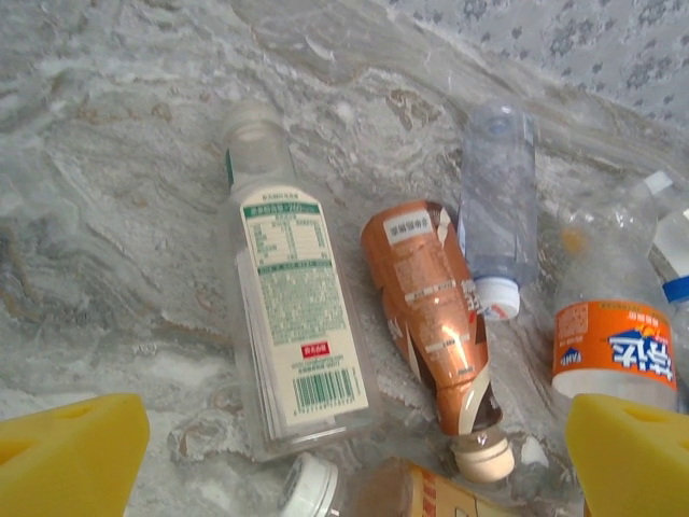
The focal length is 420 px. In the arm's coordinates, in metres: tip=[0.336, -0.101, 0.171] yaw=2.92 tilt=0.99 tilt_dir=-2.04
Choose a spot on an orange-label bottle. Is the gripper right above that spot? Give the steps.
Orange-label bottle: pixel (614, 349)
Spot straight below the gripper: (273, 449)
Gap right in the picture ≈ 0.204 m
Gap up in the picture ≈ 0.061 m
Picture right, in the arm's axes = (cos(yaw), sin(yaw)) = (cos(2.92), sin(2.92)) = (-0.976, 0.220)
Picture up, in the arm's axes = (-sin(yaw), cos(yaw)) = (-0.220, -0.976)
Move = gap right · picture right + gap up · picture up = 0.204 · (-0.976, 0.220) + 0.061 · (-0.220, -0.976) = (-0.213, -0.015) m
Goal = tip + move = (0.336, -0.101) + (-0.213, -0.015) = (0.123, -0.116) m
Distance to move = √((-0.213)² + (-0.015)²) = 0.214 m
Lined up (within 0.02 m)? 0.214 ≥ 0.02, so no
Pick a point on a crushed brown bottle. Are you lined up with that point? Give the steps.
Crushed brown bottle: pixel (431, 307)
Spot straight below the gripper: (273, 449)
Gap right in the picture ≈ 0.082 m
Gap up in the picture ≈ 0.076 m
Picture right, in the arm's axes = (cos(yaw), sin(yaw)) = (cos(2.92), sin(2.92)) = (-0.976, 0.220)
Picture up, in the arm's axes = (-sin(yaw), cos(yaw)) = (-0.220, -0.976)
Move = gap right · picture right + gap up · picture up = 0.082 · (-0.976, 0.220) + 0.076 · (-0.220, -0.976) = (-0.097, -0.056) m
Goal = tip + move = (0.336, -0.101) + (-0.097, -0.056) = (0.239, -0.157) m
Distance to move = √((-0.097)² + (-0.056)²) = 0.112 m
Lined up (within 0.02 m)? 0.112 ≥ 0.02, so no
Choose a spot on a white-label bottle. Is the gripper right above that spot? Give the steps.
White-label bottle: pixel (292, 324)
Spot straight below the gripper: (273, 449)
Gap right in the picture ≈ 0.003 m
Gap up in the picture ≈ 0.052 m
Picture right, in the arm's axes = (cos(yaw), sin(yaw)) = (cos(2.92), sin(2.92)) = (-0.976, 0.220)
Picture up, in the arm's axes = (-sin(yaw), cos(yaw)) = (-0.220, -0.976)
Move = gap right · picture right + gap up · picture up = 0.003 · (-0.976, 0.220) + 0.052 · (-0.220, -0.976) = (-0.014, -0.050) m
Goal = tip + move = (0.336, -0.101) + (-0.014, -0.050) = (0.322, -0.151) m
Distance to move = √((-0.014)² + (-0.050)²) = 0.052 m
Lined up (within 0.02 m)? 0.052 ≥ 0.02, so no
